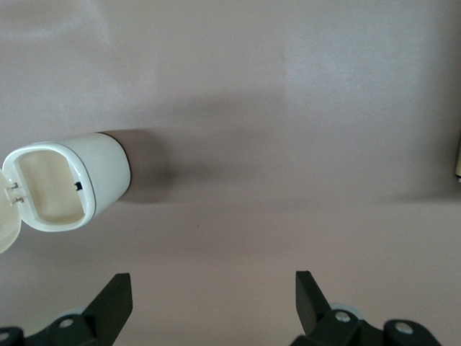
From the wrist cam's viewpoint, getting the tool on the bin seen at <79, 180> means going up.
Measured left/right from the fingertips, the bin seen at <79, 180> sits 20.5 centimetres left.
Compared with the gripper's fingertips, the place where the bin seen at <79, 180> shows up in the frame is higher.
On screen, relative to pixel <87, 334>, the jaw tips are higher.
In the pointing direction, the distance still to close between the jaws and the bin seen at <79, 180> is 22.9 centimetres.
